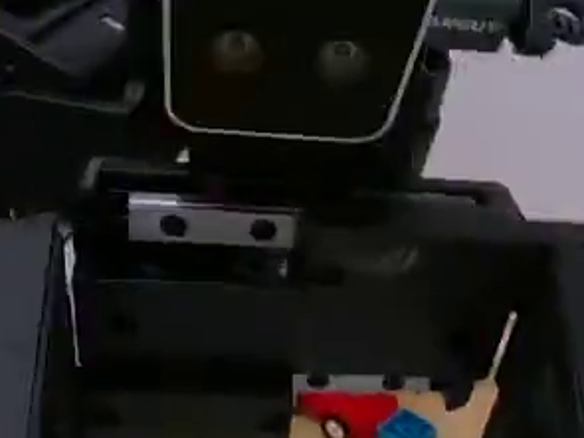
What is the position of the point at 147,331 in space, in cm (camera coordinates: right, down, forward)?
(-3.3, 2.6, 17.8)

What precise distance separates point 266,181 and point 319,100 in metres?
0.039

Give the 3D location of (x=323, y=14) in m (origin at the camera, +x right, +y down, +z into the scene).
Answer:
(0.005, -0.032, 0.124)

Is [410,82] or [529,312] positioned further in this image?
[529,312]

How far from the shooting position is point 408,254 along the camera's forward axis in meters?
0.165

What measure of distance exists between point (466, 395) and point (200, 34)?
0.385ft

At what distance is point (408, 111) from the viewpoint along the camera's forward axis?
0.156 m

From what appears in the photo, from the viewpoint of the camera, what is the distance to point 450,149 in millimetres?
793

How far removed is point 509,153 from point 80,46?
614 millimetres

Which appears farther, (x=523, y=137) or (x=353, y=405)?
(x=523, y=137)

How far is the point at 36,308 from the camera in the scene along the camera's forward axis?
13.7cm

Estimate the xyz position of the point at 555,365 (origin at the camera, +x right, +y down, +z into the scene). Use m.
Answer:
(0.053, 0.029, 0.154)

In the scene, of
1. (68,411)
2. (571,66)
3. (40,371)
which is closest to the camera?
(40,371)

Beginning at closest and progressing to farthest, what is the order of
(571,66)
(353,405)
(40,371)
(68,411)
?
(40,371)
(68,411)
(353,405)
(571,66)

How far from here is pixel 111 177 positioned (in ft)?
0.571

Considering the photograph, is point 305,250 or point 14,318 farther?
point 305,250

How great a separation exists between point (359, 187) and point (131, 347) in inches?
2.54

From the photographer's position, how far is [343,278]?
0.554 feet

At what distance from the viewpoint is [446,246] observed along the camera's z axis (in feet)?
0.537

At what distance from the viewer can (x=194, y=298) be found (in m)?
0.173

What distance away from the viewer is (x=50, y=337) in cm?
13.7

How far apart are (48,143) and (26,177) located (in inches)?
0.57

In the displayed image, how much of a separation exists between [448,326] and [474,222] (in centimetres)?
2.6
